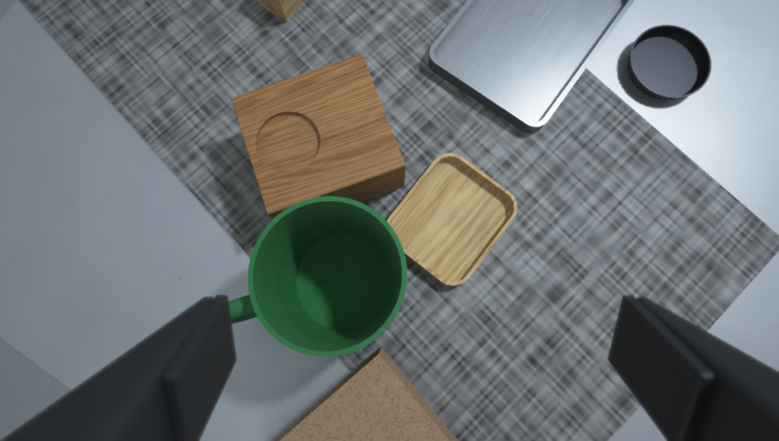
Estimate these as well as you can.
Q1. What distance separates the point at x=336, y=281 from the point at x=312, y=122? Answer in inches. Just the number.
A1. 4.3

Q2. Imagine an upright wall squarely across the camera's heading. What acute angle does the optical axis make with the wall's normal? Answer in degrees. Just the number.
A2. 79

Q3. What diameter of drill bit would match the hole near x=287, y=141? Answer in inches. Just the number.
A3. 1.6

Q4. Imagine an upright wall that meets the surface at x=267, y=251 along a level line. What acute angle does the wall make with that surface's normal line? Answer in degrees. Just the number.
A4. 89

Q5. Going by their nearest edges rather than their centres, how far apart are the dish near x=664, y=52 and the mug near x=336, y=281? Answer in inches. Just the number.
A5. 8.9

